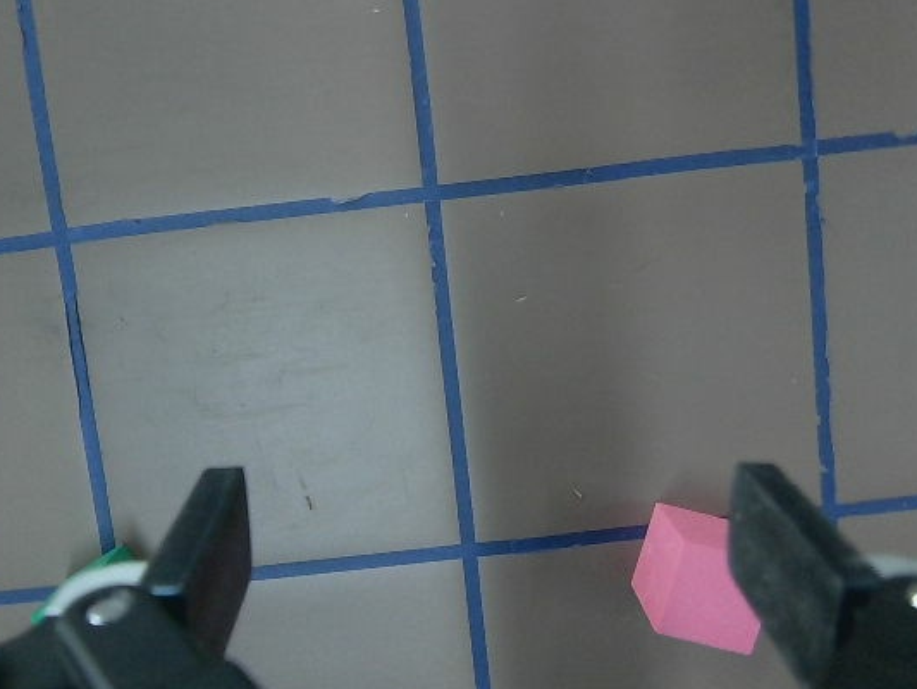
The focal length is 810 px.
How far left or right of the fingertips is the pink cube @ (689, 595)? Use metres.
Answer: right 0.134m
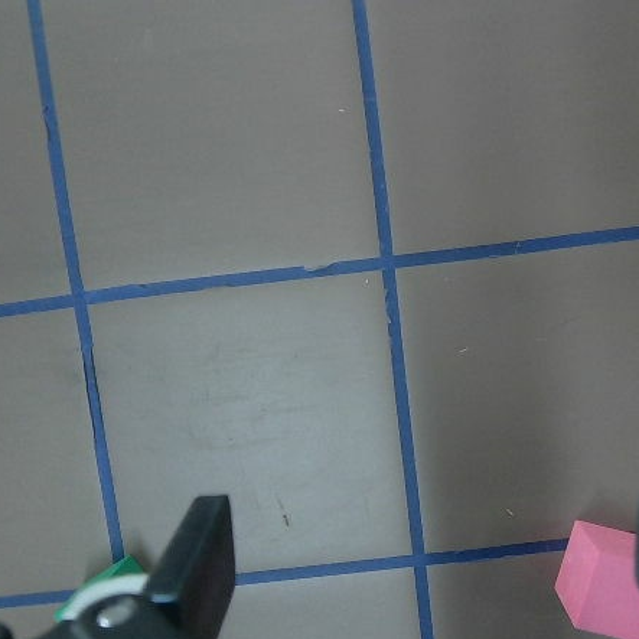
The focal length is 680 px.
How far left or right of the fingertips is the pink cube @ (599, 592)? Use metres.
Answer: right 0.132m
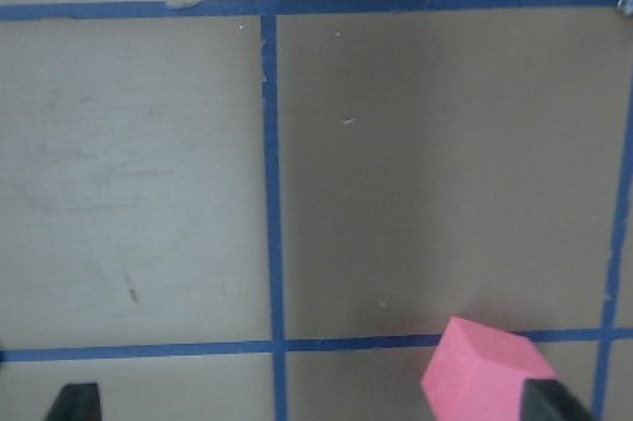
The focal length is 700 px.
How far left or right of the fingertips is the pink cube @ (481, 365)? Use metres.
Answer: right 0.123m
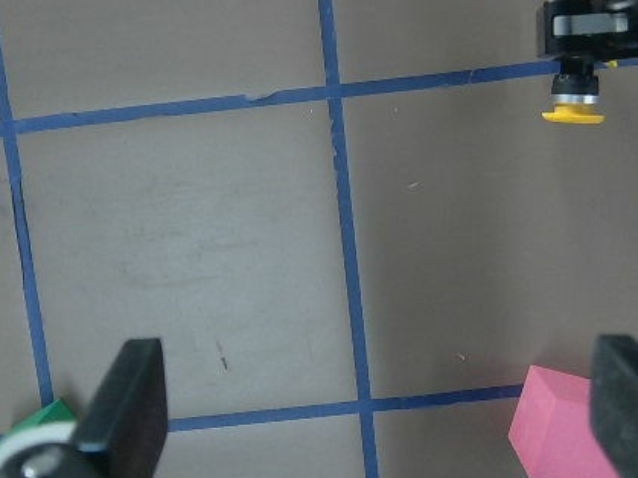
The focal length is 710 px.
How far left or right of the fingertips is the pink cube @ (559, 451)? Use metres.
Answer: right 0.137m
